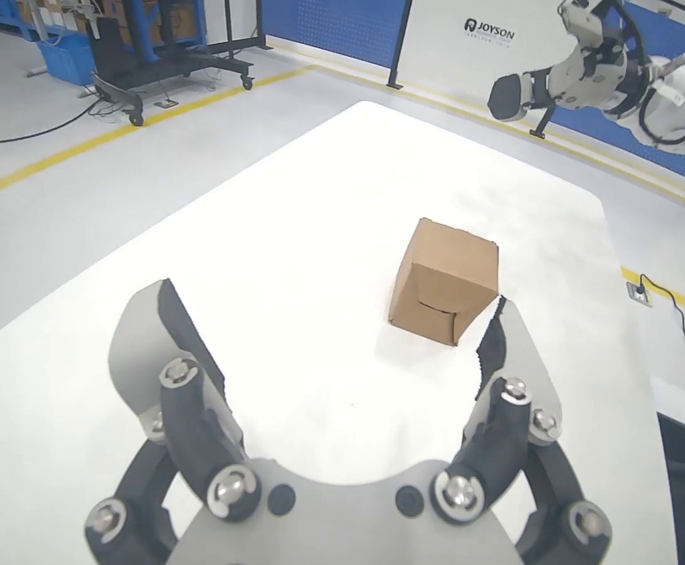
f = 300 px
Q1. Between the point at (569,88) and the carton near (447,281), which is at greater depth? Return JSON.
A1. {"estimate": "point at (569,88)"}

Q2. Could you check which is nearer to the camera, the point at (391,304) or the point at (385,192)? Return JSON.
A2. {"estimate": "point at (391,304)"}

Q3. Looking at this photo, is the point at (110,387) farther from the camera than the point at (558,171)? Return JSON.
A3. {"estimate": false}

Q4. Is the point at (591,174) more in the foreground than the point at (615,283)? Return JSON.
A4. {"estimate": false}

